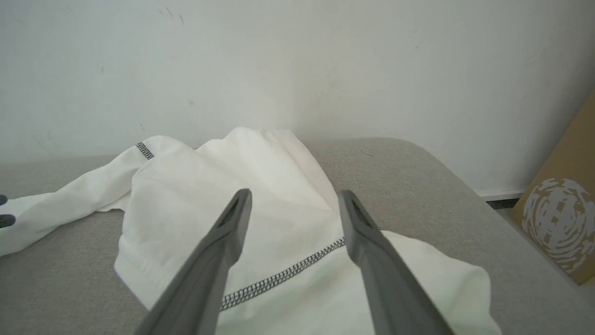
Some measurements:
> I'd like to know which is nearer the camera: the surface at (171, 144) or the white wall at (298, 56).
the surface at (171, 144)
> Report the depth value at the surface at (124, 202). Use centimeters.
25.6 centimeters
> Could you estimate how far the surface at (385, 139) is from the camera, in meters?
0.424 meters
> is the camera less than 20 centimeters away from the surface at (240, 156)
no
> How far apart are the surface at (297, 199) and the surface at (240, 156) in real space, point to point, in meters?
0.119 meters
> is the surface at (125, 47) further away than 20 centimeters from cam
yes
